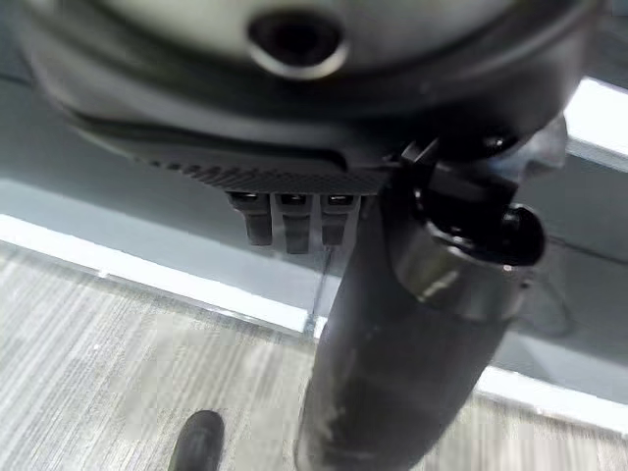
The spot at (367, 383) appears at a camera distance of 0.070 m.
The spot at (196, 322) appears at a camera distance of 0.544 m.
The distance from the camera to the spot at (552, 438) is 0.532 m.
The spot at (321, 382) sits 0.083 m from the camera.
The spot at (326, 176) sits 0.070 m from the camera.
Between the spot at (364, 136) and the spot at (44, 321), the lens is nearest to the spot at (364, 136).
